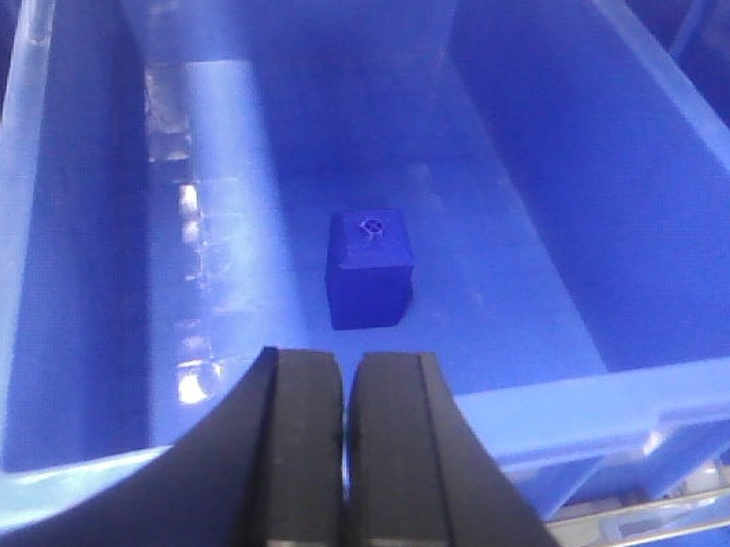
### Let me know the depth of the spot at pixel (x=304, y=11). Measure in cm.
57.8cm

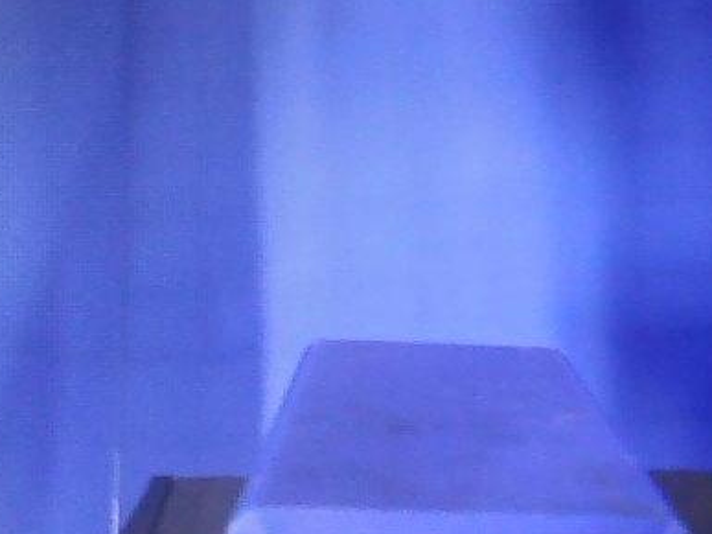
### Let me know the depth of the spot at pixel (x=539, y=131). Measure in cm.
38.3cm

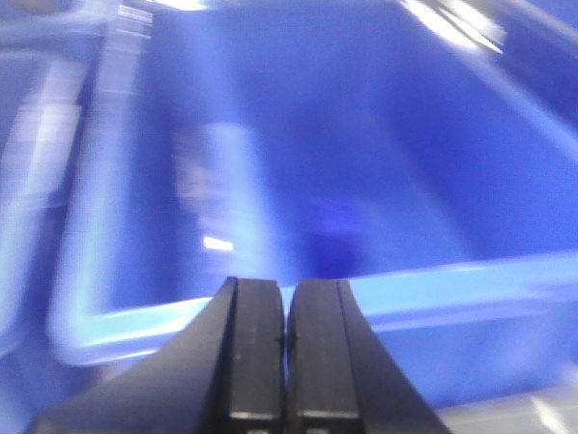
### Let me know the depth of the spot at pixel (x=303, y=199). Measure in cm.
55.0cm

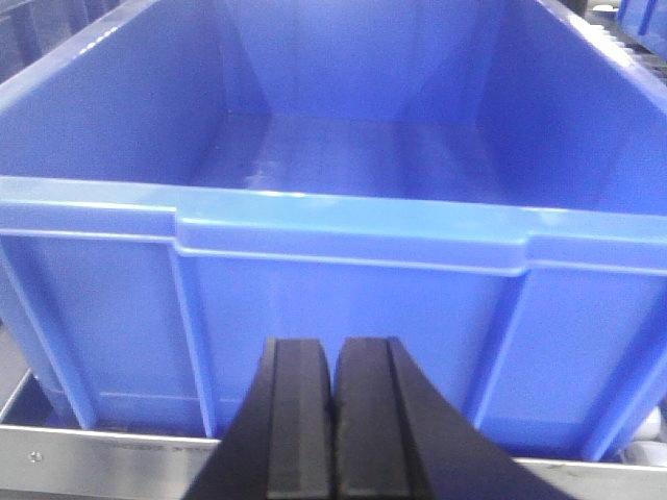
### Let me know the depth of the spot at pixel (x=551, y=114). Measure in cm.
41.1cm

